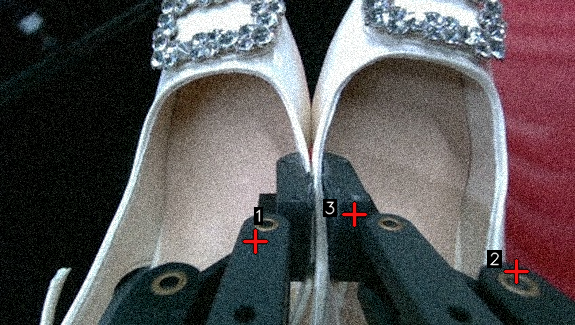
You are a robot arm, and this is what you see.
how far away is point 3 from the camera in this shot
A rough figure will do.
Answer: 77 mm
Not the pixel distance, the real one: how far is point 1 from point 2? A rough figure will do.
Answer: 53 mm
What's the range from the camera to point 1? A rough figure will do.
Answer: 65 mm
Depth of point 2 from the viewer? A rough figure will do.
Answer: 57 mm
